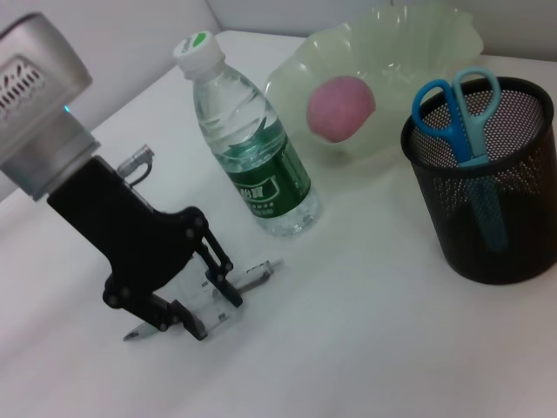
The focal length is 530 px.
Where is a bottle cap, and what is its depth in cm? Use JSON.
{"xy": [197, 52], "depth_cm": 36.1}
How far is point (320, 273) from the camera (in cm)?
41.3
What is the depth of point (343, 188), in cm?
47.6
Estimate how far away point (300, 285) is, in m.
0.413
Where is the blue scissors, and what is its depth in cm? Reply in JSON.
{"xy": [471, 152], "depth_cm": 32.9}
